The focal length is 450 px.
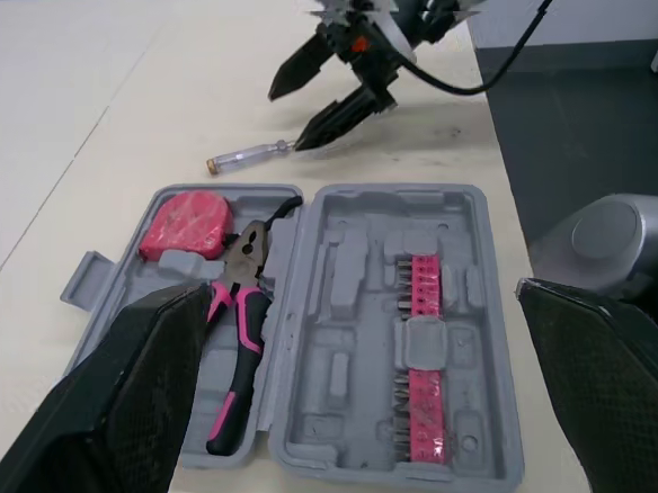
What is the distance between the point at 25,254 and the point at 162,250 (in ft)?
0.493

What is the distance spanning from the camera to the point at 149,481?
6.5 centimetres

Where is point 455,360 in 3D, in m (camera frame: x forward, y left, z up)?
(0.230, -0.067, -0.060)

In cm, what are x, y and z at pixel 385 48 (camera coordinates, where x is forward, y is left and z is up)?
(29.9, -3.9, 13.4)

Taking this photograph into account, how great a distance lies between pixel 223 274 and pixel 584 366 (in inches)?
9.60

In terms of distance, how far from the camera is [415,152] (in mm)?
360

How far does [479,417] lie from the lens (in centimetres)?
21.0

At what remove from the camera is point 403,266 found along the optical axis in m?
0.268

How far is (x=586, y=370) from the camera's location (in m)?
0.075

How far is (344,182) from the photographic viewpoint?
345mm

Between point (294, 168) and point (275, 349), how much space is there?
0.169 meters

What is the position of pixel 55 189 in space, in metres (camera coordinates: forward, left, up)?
(0.415, 0.259, 0.054)

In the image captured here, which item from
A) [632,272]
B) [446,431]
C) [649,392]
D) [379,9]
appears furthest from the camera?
[632,272]

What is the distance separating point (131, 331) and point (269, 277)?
21.3 cm

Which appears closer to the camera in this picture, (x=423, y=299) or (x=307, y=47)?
(x=423, y=299)

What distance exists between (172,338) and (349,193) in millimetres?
245

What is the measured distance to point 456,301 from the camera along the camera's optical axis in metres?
0.244

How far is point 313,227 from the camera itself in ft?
0.959

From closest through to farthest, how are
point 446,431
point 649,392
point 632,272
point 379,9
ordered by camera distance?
point 649,392 < point 446,431 < point 379,9 < point 632,272

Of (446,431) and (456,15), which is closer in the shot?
(446,431)

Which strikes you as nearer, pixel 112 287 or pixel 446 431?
pixel 446 431

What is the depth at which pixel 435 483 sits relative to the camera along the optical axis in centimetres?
19.4
